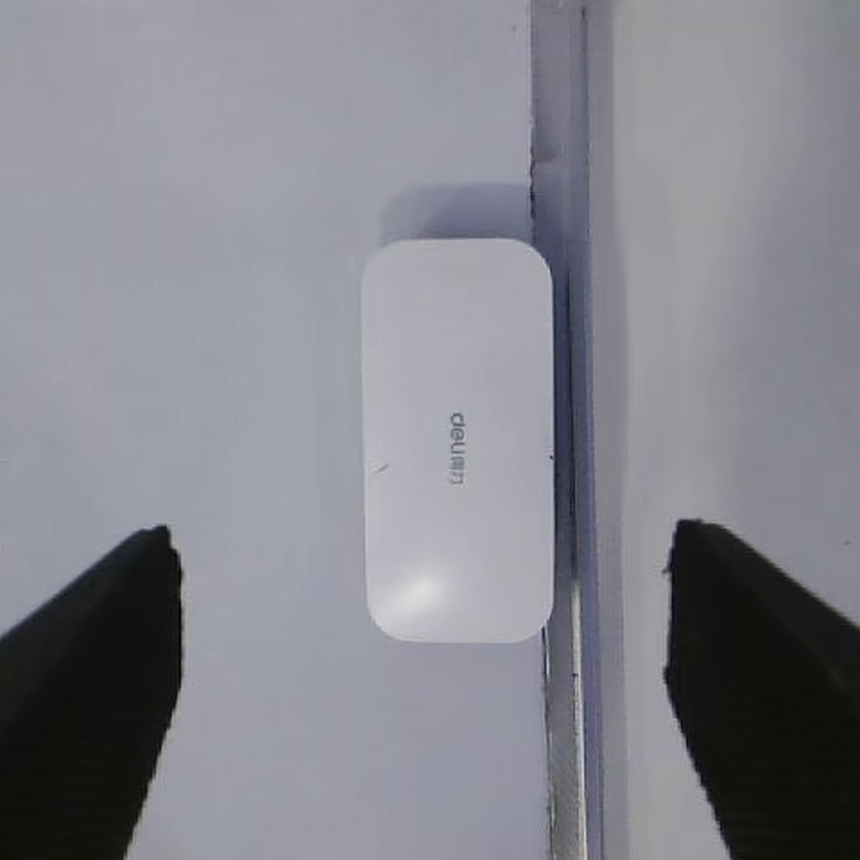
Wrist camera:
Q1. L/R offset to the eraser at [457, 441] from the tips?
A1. 1.4 cm right

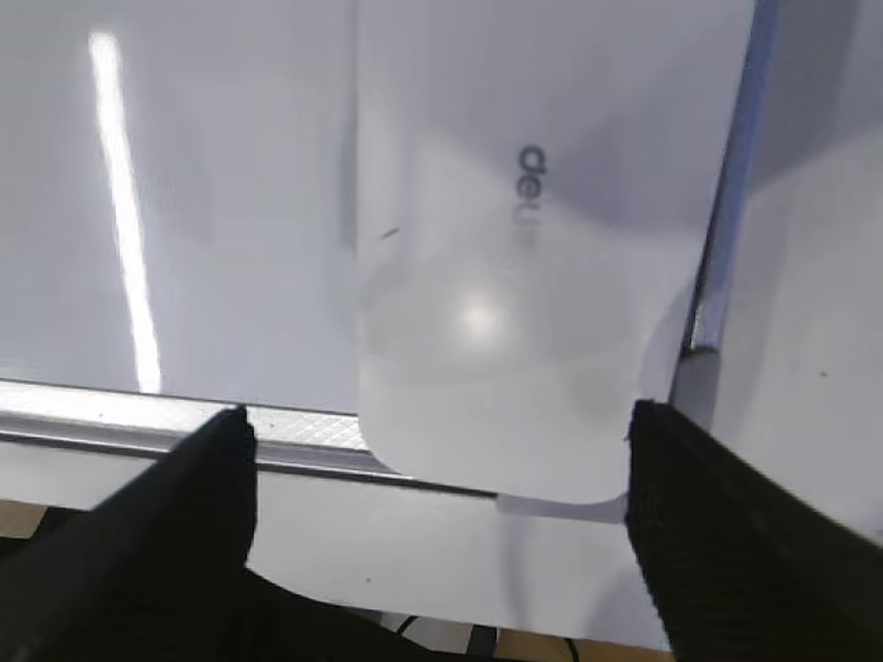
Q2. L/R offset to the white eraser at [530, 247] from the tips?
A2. 1.7 cm right

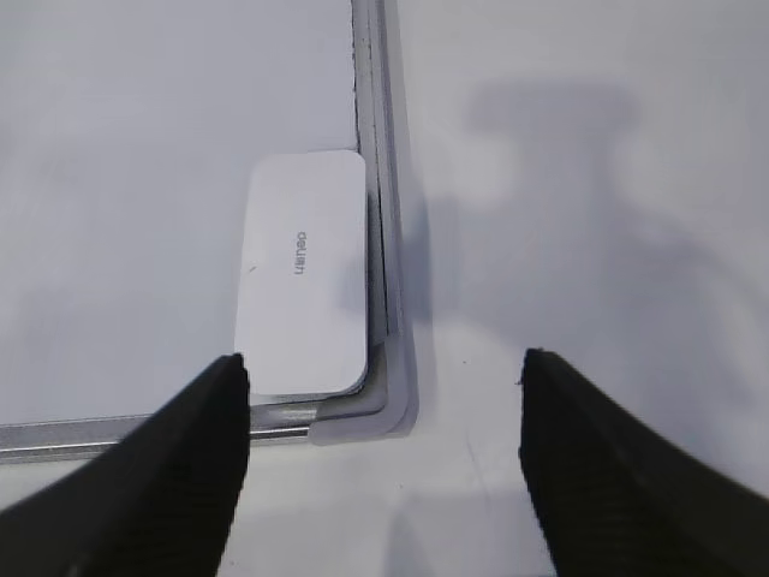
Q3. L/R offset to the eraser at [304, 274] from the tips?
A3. 3.4 cm left

